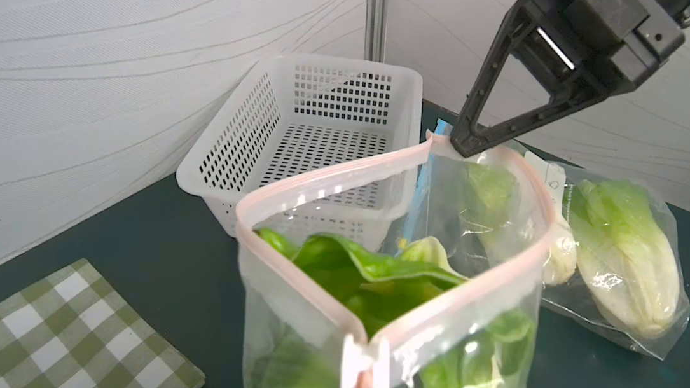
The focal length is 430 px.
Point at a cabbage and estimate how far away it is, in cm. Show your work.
Pixel: (627, 261)
Edges: (582, 277), (666, 238)
Apparent span = sqrt((666 - 582)**2 + (277 - 238)**2) = 93 px
Physical span ~ 9.8 cm
Depth = focal length * physical span / apparent span = 430 * 9.8 / 93 = 45.3 cm
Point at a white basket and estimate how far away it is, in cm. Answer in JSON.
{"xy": [313, 112], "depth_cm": 76.0}
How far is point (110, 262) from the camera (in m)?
0.495
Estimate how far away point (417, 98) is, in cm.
63.0
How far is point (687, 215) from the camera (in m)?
0.634
